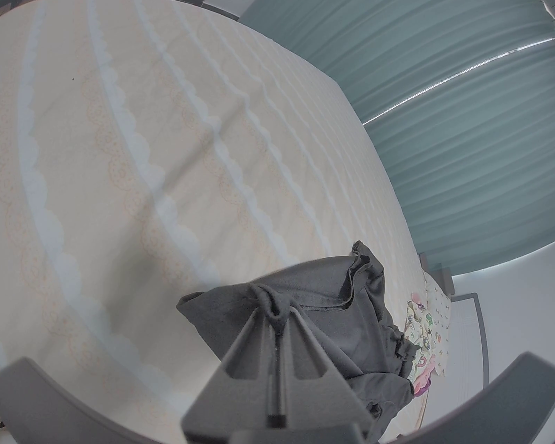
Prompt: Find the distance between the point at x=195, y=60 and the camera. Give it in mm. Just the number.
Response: 166

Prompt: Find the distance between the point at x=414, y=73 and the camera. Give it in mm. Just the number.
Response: 859

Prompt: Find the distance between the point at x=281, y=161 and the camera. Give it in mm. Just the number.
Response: 229

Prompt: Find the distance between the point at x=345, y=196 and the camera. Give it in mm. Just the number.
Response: 354

